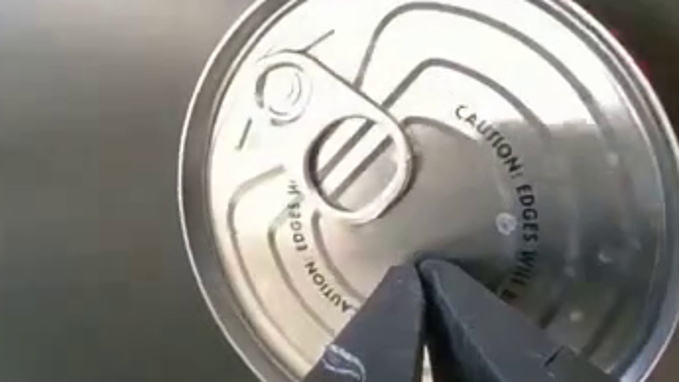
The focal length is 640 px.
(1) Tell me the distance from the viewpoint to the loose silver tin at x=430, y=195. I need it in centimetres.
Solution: 10.0 cm from the camera.
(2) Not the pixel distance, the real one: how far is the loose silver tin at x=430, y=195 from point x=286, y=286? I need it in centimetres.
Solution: 3.0 cm or so.
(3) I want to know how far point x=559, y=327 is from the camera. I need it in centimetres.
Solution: It's about 9.7 cm away.
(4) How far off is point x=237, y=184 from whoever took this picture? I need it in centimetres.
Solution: The depth is 11.1 cm.
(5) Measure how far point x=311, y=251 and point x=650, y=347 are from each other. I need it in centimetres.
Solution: Somewhere around 5.5 cm.
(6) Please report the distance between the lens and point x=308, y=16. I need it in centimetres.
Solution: Somewhere near 10.2 cm.
